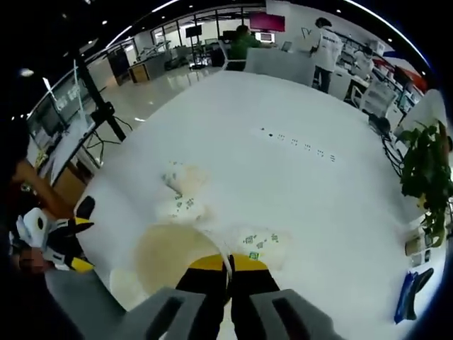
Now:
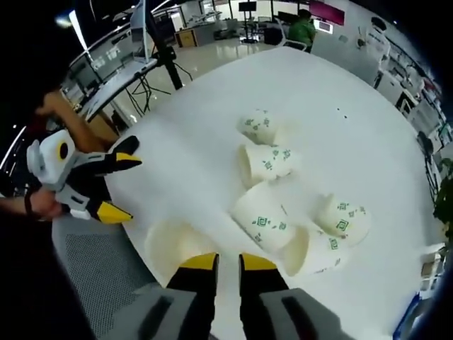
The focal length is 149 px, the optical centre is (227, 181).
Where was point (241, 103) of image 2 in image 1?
[167, 152]
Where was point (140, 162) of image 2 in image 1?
[93, 223]
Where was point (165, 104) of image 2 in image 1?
[109, 162]
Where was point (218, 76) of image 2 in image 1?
[151, 124]
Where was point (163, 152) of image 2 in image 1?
[111, 210]
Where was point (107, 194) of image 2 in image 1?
[79, 247]
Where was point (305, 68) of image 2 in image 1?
[234, 93]
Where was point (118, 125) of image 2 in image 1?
[84, 172]
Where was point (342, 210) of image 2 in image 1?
[249, 243]
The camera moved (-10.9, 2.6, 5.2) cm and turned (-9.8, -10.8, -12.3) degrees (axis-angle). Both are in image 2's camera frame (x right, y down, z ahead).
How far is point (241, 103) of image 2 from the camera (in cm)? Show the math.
Match in image 1: (167, 152)
Lens distortion: too large to triangulate
Depth by eye ≈ 35.6 cm
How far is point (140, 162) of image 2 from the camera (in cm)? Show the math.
Match in image 1: (93, 223)
Lens distortion: too large to triangulate
Depth by eye ≈ 23.5 cm
